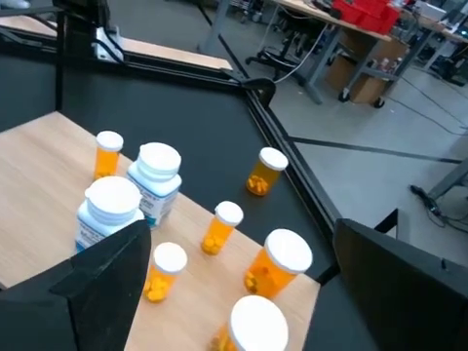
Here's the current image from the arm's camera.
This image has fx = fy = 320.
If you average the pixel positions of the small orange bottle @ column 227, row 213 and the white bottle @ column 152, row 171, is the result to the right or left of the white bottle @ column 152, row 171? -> right
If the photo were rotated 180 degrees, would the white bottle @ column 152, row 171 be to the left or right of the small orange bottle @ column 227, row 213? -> right
